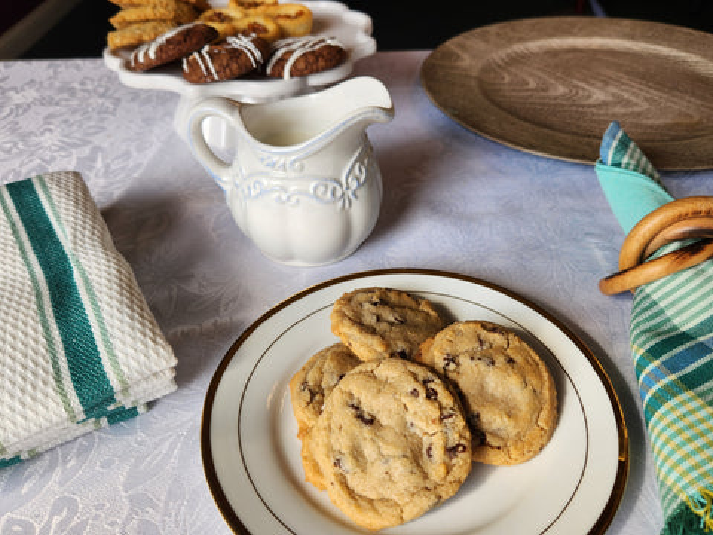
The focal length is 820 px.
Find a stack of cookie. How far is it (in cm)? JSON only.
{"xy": [415, 404], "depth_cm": 39.4}
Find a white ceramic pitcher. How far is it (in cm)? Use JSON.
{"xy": [300, 168], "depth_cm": 46.6}
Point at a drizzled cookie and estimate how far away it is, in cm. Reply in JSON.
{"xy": [171, 46], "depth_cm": 55.6}
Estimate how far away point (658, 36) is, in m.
0.719
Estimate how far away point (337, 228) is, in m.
0.492
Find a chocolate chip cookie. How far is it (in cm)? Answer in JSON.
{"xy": [391, 443], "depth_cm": 38.8}
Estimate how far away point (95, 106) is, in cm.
68.3
